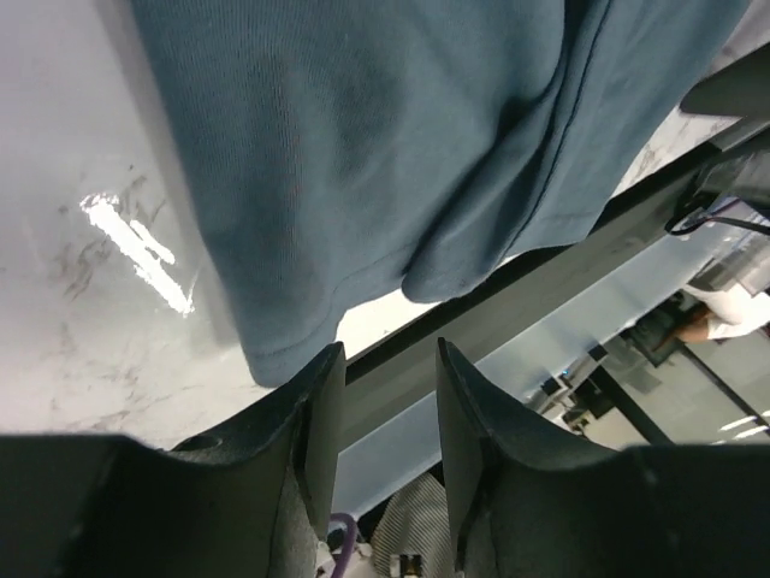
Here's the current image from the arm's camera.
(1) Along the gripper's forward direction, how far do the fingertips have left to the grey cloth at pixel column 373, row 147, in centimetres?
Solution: Ignoring sideways offset, the grey cloth at pixel column 373, row 147 is ahead of the fingertips along the gripper's pointing direction by 3.0 centimetres.
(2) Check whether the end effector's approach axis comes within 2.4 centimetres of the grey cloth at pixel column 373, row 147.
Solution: no
